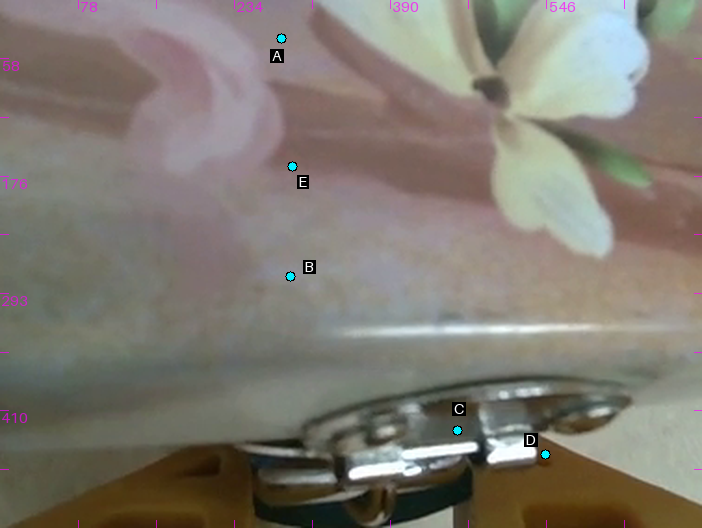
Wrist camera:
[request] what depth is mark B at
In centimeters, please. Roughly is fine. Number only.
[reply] 4
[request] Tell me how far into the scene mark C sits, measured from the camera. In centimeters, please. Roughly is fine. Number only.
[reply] 6
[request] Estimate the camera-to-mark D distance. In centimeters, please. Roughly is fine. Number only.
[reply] 8
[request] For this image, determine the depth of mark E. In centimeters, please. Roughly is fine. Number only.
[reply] 4
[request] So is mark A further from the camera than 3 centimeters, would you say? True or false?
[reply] true
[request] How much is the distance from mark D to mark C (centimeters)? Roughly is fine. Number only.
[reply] 3
